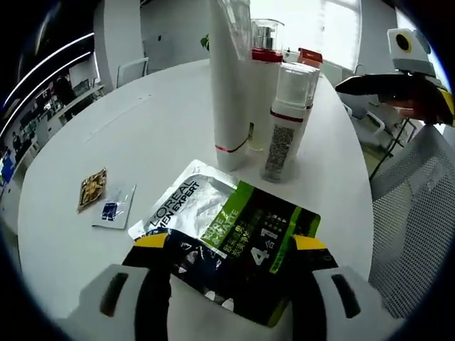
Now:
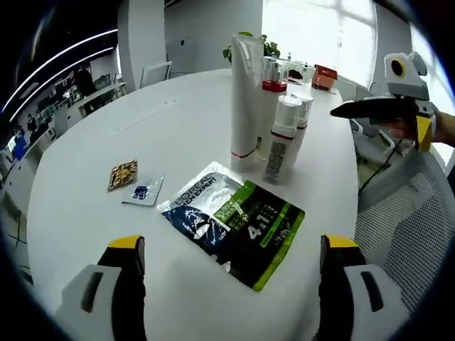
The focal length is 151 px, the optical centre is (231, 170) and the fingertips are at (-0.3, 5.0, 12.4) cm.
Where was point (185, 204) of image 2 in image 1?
[163, 224]
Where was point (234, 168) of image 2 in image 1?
[222, 165]
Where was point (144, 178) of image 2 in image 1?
[113, 191]
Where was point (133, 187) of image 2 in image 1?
[101, 205]
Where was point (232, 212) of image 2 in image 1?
[226, 230]
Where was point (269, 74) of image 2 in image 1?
[259, 41]
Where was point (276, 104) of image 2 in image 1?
[274, 75]
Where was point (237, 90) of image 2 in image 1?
[221, 62]
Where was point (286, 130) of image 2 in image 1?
[293, 108]
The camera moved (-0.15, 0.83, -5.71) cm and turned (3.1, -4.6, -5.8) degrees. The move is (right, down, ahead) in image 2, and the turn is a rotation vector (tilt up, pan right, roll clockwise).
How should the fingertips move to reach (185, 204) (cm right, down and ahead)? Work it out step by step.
In image 1: (163, 224)
Lens distortion: too large to triangulate
Depth by eye ≈ 18.7 cm
Right of the camera ≈ -5.9 cm
Down from the camera ≈ 4.4 cm
Offset = (right, down, depth) − fingertips = (-5.9, 4.4, 18.7) − (-0.3, 5.0, 12.4) = (-5.6, -0.6, 6.3) cm
Between the fingers? no
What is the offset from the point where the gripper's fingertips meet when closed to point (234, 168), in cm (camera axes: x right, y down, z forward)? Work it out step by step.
In image 1: (222, 165)
Lens distortion: small
Corrected for the turn = (222, 165) rotated by (-3.1, 4.6, 5.8) degrees = (234, 173)
Disparity in y = 173 − 168 = 5 px, too small to triangulate
Depth by eye ≈ 23.4 cm
Right of the camera = (x − centre x) × depth ÷ focal length = (234 − 231) × 23.4 ÷ 151 = 0.5 cm
Down from the camera = (y − centre y) × depth ÷ focal length = (168 − 170) × 23.4 ÷ 151 = -0.3 cm
Offset = (right, down, depth) − fingertips = (0.5, -0.3, 23.4) − (-0.3, 5.0, 12.4) = (0.8, -5.3, 11.0) cm
Between the fingers? no
